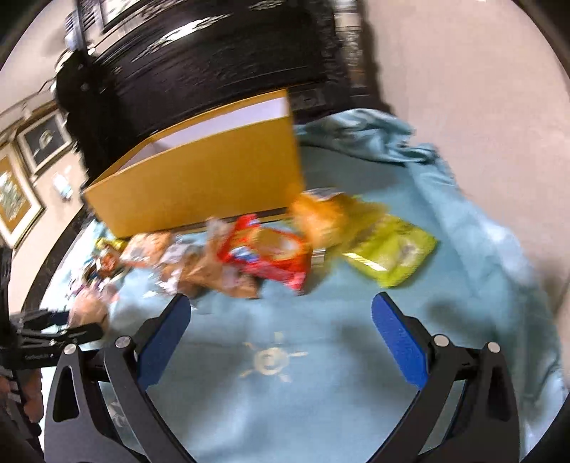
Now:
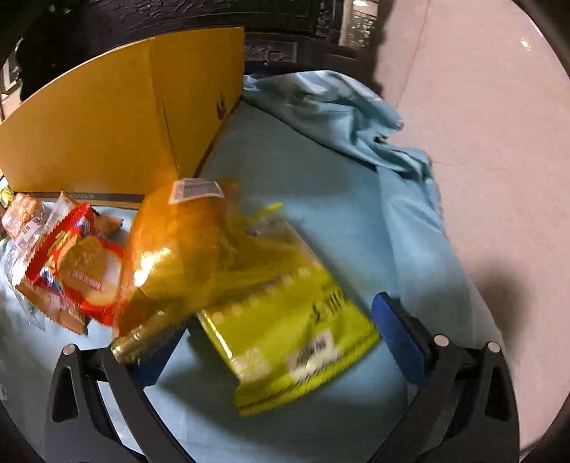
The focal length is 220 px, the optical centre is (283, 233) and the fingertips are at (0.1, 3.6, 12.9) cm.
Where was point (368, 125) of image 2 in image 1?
[392, 138]
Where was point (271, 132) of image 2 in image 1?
[332, 160]
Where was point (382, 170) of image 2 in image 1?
[409, 164]
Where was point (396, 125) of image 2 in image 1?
[410, 132]
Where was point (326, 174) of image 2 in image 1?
[378, 176]
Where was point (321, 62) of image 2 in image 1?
[344, 100]
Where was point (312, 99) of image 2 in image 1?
[350, 131]
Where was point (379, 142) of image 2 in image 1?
[402, 147]
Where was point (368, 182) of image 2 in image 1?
[403, 174]
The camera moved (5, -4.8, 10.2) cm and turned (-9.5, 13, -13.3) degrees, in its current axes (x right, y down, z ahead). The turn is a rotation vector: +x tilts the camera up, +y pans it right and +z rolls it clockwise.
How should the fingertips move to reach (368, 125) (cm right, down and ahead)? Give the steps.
In image 1: (392, 138)
Lens distortion: too large to triangulate
Depth by eye ≈ 24.0 cm
Right of the camera ≈ 10.8 cm
Down from the camera ≈ -13.7 cm
Offset = (right, down, depth) − fingertips = (10.8, -13.7, 24.0) − (0.1, 3.6, 12.9) = (10.7, -17.3, 11.1) cm
If I closed now, would that point be between the fingertips? no
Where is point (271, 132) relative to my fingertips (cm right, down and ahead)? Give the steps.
In image 1: (332, 160)
Lens distortion: too large to triangulate
Depth by eye ≈ 22.6 cm
Right of the camera ≈ -1.3 cm
Down from the camera ≈ -11.2 cm
Offset = (right, down, depth) − fingertips = (-1.3, -11.2, 22.6) − (0.1, 3.6, 12.9) = (-1.4, -14.8, 9.7) cm
If I closed now, would that point be between the fingertips? no
